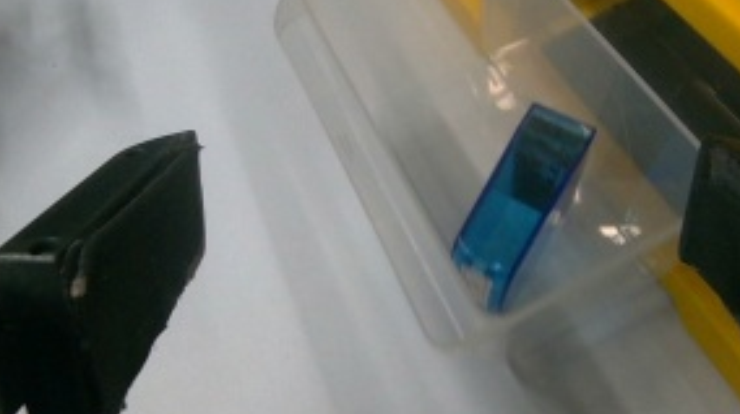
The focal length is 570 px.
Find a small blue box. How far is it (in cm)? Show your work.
Pixel: (519, 204)
Endpoints: (478, 275), (565, 115)
Apparent size = √((565 - 478)² + (275 - 115)²) = 182 px
Physical size ≈ 5.6 cm
Distance from the camera = focal length · physical size / apparent size = 570 · 5.6 / 182 = 17.5 cm
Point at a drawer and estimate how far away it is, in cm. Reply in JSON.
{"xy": [381, 63], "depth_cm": 28.7}
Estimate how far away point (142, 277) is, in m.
0.072
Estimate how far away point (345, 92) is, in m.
0.154
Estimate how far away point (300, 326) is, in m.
0.226
